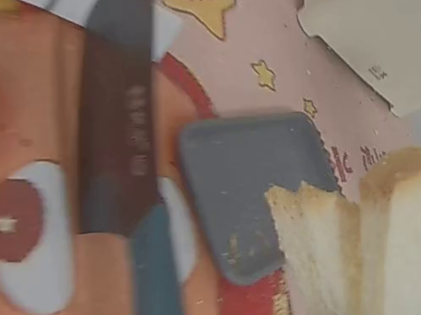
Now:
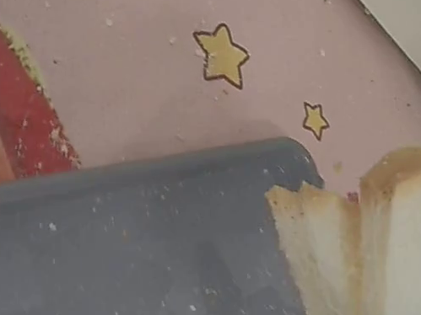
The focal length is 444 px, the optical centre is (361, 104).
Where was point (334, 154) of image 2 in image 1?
[322, 126]
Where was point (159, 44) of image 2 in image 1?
[240, 70]
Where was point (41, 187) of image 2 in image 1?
[206, 124]
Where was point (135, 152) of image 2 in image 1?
[240, 117]
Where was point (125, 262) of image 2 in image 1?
[246, 159]
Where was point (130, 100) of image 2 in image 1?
[234, 95]
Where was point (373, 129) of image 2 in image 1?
[341, 115]
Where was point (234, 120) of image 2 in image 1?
[274, 106]
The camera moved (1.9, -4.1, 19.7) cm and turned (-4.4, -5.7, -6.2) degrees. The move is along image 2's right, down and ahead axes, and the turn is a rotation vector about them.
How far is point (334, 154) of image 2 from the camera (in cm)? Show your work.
Match in image 1: (322, 126)
Lens distortion: small
Without the rotation = (322, 126) rotated by (4.4, 5.7, 6.2) degrees = (366, 90)
Disparity in y = 90 − 154 = -64 px
Pixels from centre = 90 − 104 = -14 px
Depth = (focal length × move down − pixels from centre × move ahead) ÷ disparity = (444 × (-4.1) − (-14) × 19.7) ÷ (-64) = (-1820.4 − (-275.8)) ÷ (-64) = -1544.6 ÷ (-64) = 24.1 cm
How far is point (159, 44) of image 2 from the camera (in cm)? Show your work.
Match in image 1: (240, 70)
Lens distortion: too large to triangulate
Depth ≈ 16.1 cm
